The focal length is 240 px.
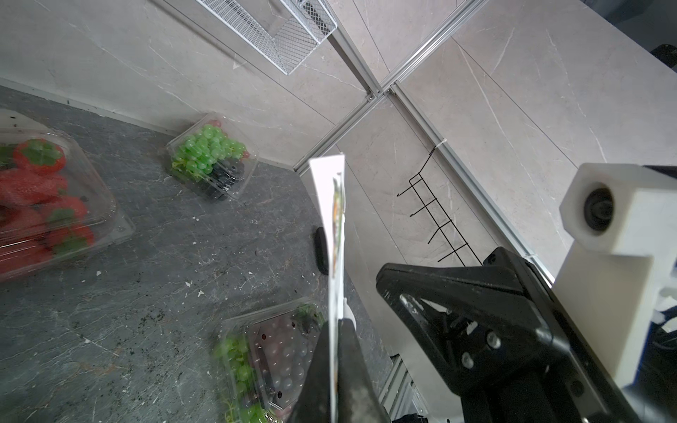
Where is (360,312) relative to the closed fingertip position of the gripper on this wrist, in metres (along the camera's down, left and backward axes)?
(0.272, -0.069, -0.642)

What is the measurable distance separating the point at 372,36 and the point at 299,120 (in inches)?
12.13

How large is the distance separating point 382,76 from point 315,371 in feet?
2.885

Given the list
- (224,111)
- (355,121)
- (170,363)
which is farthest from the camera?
(355,121)

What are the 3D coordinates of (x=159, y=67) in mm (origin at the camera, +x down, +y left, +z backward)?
(-240, 341, -451)

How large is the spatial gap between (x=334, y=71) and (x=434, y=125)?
14.15 inches

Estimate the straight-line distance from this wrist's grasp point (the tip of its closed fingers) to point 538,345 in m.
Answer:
0.094

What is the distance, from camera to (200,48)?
0.462 m

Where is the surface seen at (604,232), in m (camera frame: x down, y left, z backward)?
(0.012, -0.113, -0.100)

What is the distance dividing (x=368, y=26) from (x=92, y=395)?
0.805 metres

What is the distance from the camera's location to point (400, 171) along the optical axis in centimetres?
82.2

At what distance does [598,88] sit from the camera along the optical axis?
0.602 m

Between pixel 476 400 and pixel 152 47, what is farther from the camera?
pixel 152 47

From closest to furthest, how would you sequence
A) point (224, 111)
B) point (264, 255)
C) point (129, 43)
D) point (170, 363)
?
1. point (170, 363)
2. point (129, 43)
3. point (264, 255)
4. point (224, 111)

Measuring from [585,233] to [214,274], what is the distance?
0.485m

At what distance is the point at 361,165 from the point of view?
89.0 centimetres

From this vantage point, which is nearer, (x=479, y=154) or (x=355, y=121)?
(x=479, y=154)

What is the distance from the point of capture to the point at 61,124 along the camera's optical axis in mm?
372

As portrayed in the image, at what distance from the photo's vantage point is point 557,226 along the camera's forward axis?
62.0 cm

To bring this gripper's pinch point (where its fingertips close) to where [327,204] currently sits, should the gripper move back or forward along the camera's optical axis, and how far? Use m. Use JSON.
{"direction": "back", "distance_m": 0.018}

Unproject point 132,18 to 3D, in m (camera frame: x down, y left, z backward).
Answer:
(-0.278, 0.331, -0.380)

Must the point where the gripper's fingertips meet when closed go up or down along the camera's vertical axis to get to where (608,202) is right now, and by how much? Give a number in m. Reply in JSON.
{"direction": "up", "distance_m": 0.050}

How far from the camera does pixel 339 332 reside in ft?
0.272

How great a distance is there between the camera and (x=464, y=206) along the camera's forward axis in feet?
2.362

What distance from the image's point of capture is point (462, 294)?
126mm

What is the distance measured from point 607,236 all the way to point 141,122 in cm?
67.3

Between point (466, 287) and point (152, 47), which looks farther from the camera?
point (152, 47)
